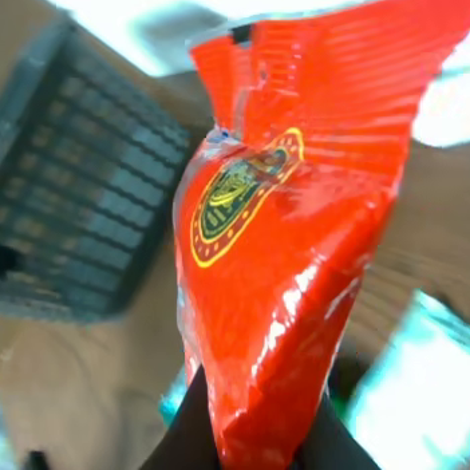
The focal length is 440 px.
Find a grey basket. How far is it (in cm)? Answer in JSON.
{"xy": [63, 186], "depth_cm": 56.9}
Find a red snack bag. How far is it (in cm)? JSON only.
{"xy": [292, 181], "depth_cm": 8.1}
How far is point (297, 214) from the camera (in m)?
0.072
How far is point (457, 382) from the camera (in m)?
0.307
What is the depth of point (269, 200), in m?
0.081
